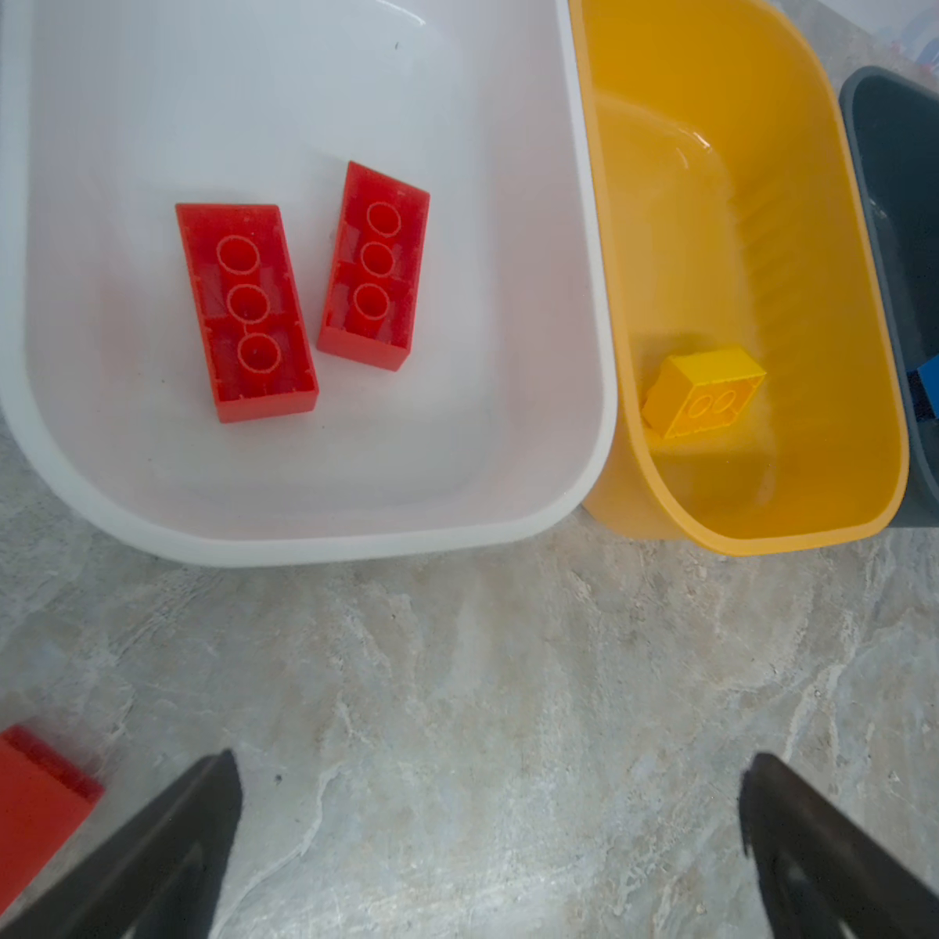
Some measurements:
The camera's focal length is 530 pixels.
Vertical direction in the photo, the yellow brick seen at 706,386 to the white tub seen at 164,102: up.
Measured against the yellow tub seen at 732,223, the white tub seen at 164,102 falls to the left in the image.
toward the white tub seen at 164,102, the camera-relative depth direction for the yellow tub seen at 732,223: closer
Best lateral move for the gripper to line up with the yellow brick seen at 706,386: right.
